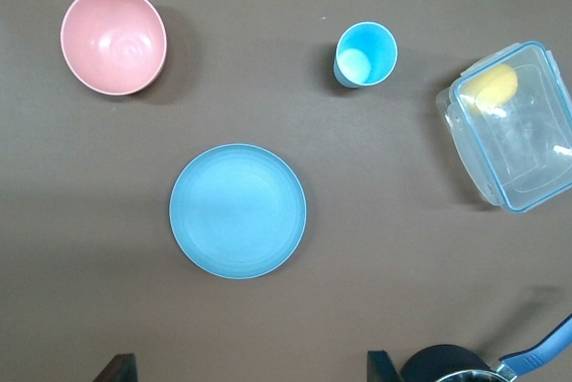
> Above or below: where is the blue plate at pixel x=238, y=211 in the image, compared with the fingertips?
above
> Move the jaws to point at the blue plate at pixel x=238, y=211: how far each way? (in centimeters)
left: 4.7, up: 1.6
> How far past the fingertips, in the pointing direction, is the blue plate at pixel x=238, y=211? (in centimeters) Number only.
43.0
